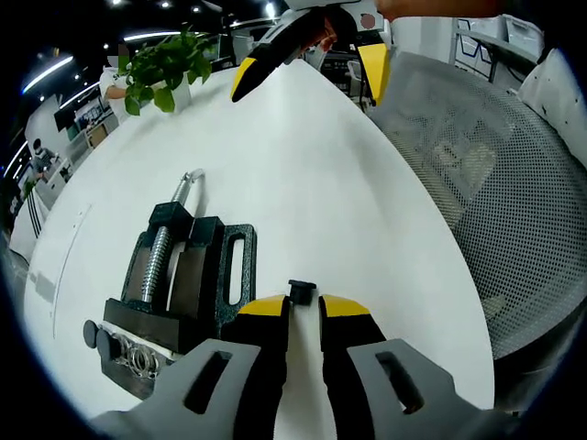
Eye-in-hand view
The small black rubber stopper at (301, 291) has a depth from the camera of 119 millimeters.
Along the optical axis, point (199, 66) lies beyond point (260, 242) by 261 millimeters.
The 3D distance between point (451, 115) and the small black rubber stopper at (301, 291) comes to 279 millimeters.
Point (424, 206) appears at a camera distance of 176 millimeters.
